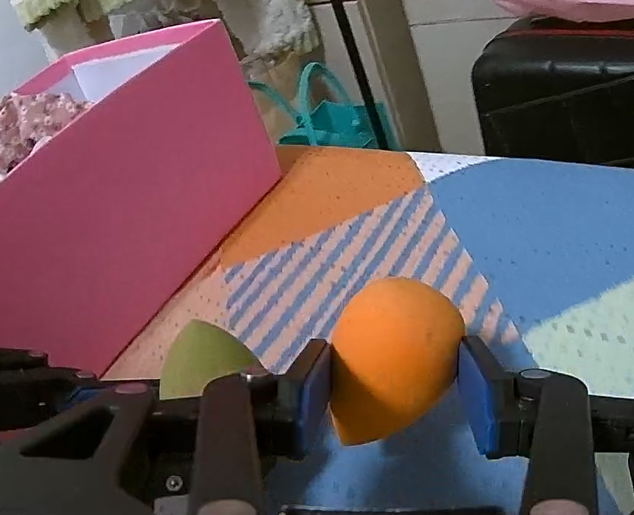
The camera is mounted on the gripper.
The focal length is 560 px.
**Could you check which is nearer to the camera, the orange teardrop makeup sponge at (392, 359) or the tall pink cardboard box at (99, 221)?**
orange teardrop makeup sponge

**what is distance between the spot at pixel (463, 5) and the spot at pixel (506, 388)
Answer in inches. No need to be exact. Just the number.**
37

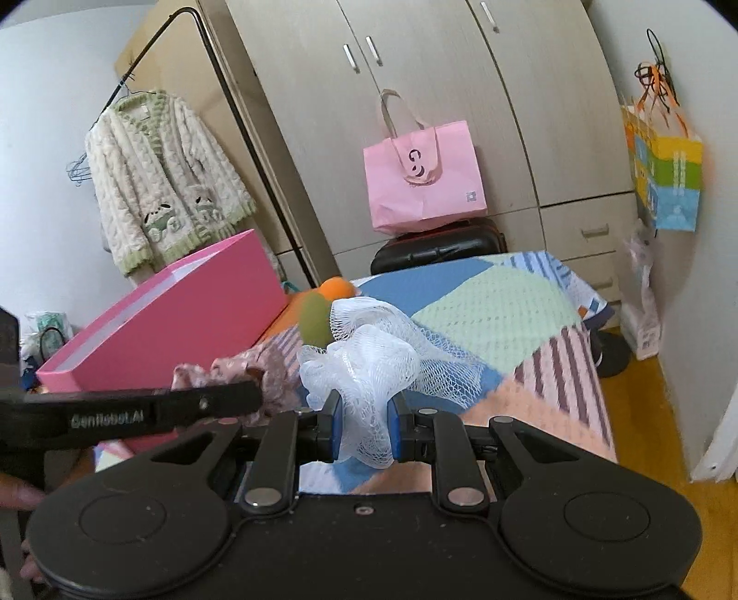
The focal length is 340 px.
**Could you check which is nearer to the camera, the spot at pixel (99, 339) or the fluffy cream cardigan at (161, 180)?**
spot at pixel (99, 339)

**what is distance between the spot at pixel (493, 376) and the fluffy cream cardigan at (161, 180)
Answer in inches. No need to be exact. Just the number.**
46

